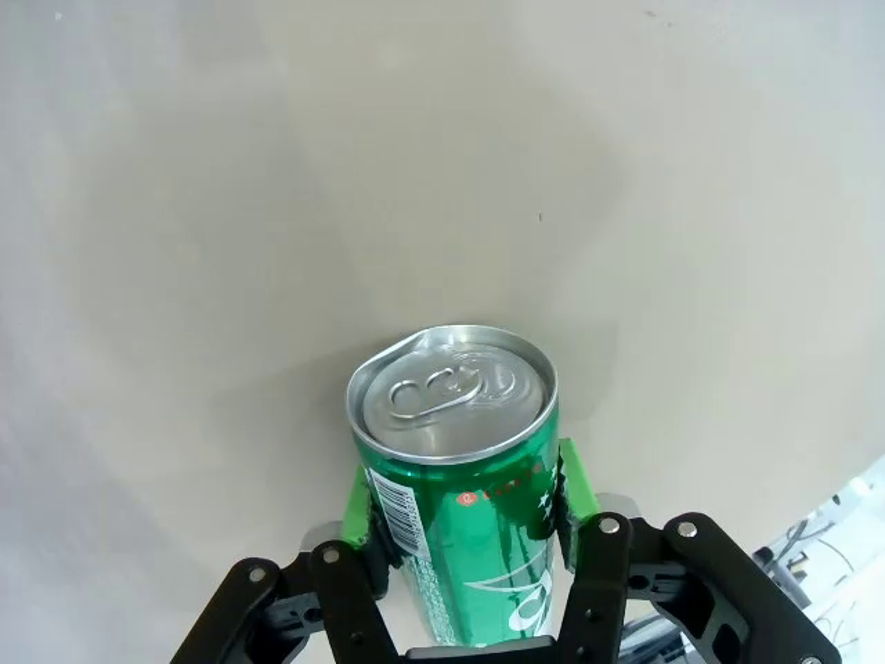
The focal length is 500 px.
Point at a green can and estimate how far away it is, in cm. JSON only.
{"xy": [452, 411], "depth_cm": 11.9}
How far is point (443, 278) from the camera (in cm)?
13.4
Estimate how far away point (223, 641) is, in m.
0.088
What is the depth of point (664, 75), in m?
0.118
